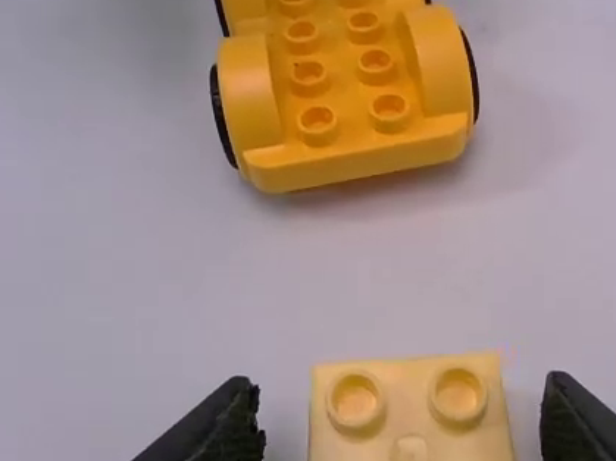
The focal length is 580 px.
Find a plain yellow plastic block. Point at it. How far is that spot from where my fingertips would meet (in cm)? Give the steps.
Where the fingertips would meet: pixel (400, 407), depth ≈ 9.5 cm
Plain yellow plastic block: pixel (412, 454), depth ≈ 8.5 cm
Ahead = object depth - fingertip depth = 8.5 - 9.5 = -1.0 cm
Right of the fingertips ≈ 0.2 cm
Down from the fingertips ≈ 0.3 cm
Distance = √(ahead² + right² + down²) = √((-1.0)² + 0.2² + 0.3²) = 1.1 cm
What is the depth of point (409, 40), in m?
0.135
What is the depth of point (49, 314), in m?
0.128
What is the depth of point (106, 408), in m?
0.115
